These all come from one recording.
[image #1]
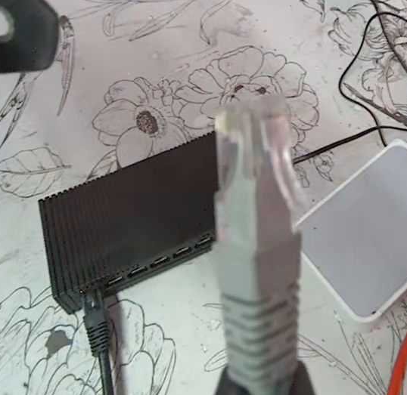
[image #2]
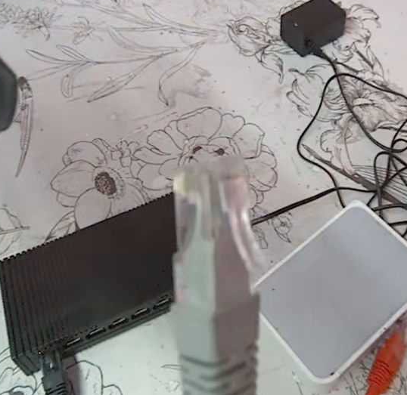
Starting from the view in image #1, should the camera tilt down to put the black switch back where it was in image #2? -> no
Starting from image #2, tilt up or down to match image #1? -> down
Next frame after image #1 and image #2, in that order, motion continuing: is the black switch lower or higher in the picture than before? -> lower
